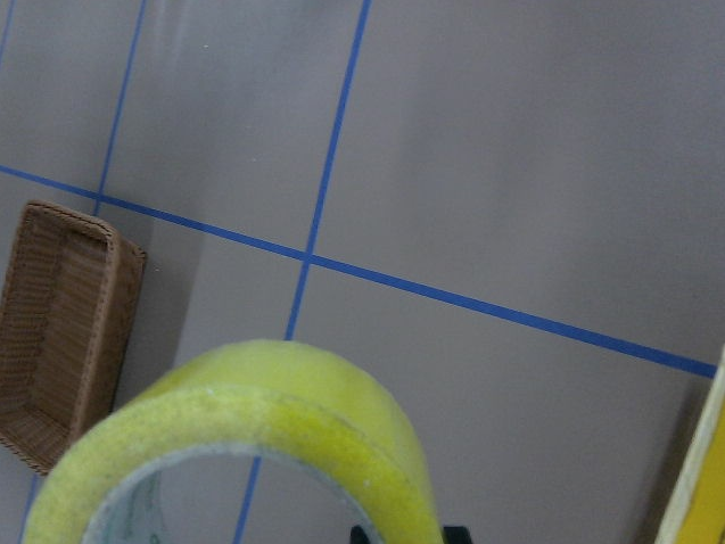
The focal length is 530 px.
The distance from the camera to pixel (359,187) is 55.7cm.
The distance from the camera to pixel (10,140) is 93.7cm.
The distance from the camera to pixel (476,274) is 48.4cm.
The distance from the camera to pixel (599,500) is 41.5cm.
